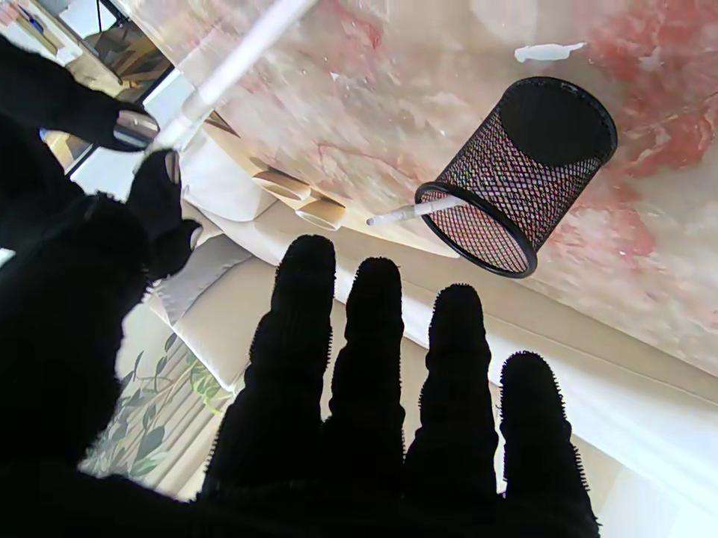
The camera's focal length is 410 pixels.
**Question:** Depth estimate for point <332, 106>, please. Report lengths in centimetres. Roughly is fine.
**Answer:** I'd say 46cm.

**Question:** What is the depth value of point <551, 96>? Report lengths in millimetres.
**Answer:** I'd say 261mm.

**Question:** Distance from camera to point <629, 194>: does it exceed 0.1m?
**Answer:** Yes.

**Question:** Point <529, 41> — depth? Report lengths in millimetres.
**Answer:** It's 246mm away.

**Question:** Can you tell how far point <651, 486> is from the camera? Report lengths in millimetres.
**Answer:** About 392mm from the camera.

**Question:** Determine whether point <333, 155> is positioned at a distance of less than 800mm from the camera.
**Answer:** Yes.

